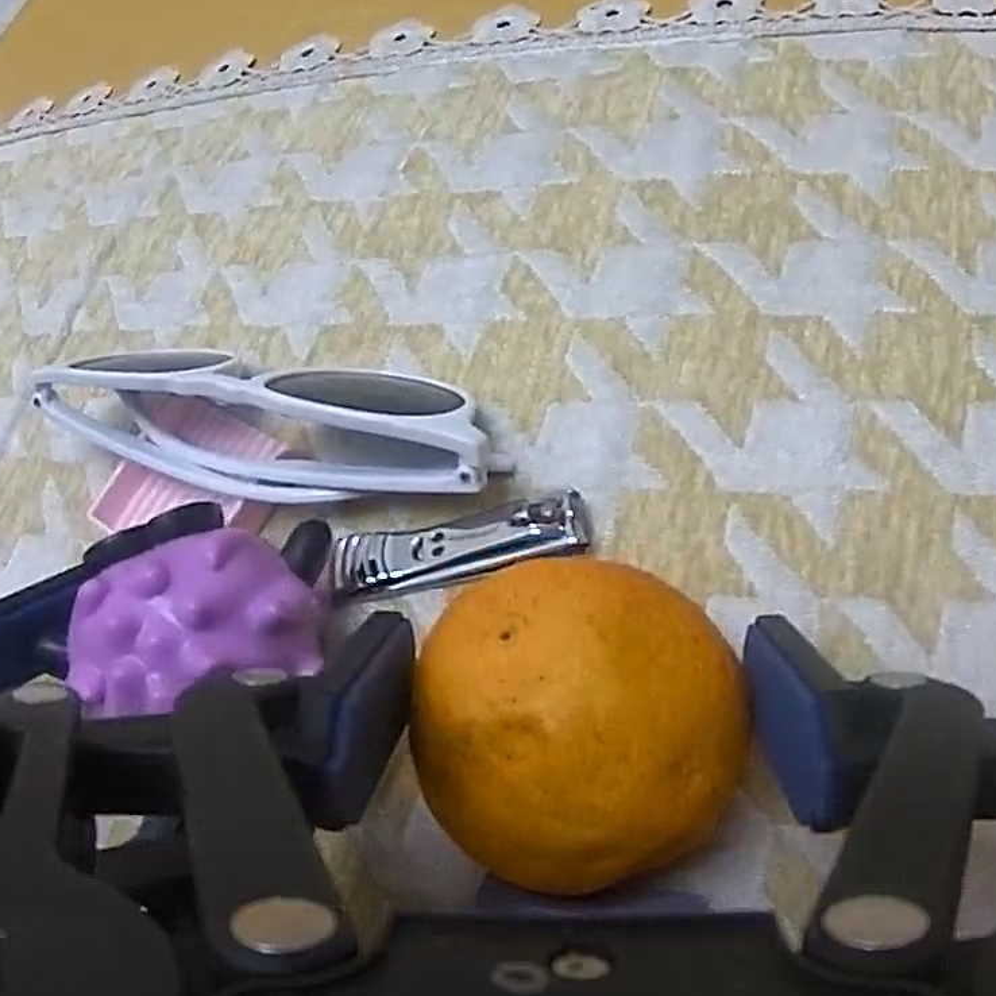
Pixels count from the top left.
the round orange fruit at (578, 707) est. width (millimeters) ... 44
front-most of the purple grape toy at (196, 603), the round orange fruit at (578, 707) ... round orange fruit
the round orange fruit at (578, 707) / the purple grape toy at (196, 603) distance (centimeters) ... 8.1
